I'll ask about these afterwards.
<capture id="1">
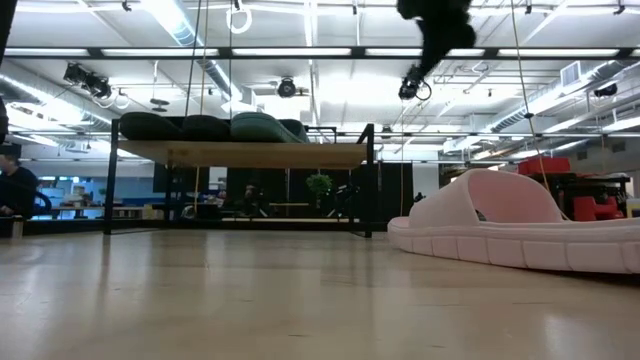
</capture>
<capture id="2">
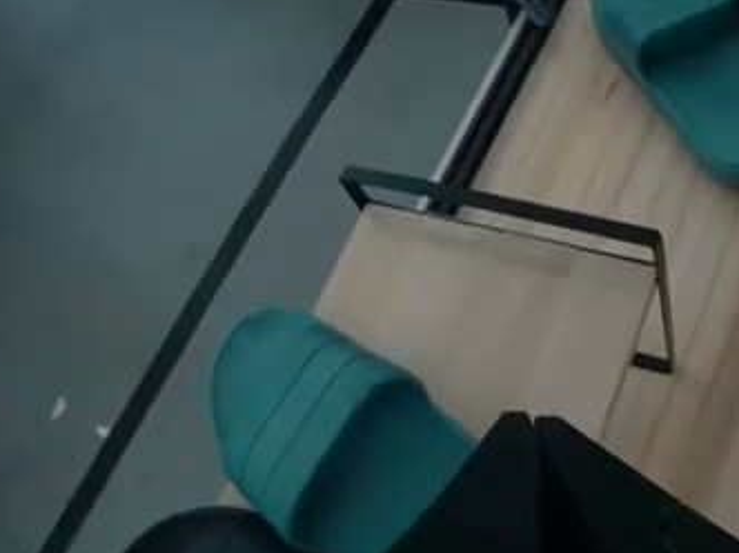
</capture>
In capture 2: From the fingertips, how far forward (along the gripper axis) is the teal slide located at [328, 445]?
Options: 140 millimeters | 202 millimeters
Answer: 202 millimeters
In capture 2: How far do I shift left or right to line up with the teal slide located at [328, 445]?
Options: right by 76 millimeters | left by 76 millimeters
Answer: left by 76 millimeters
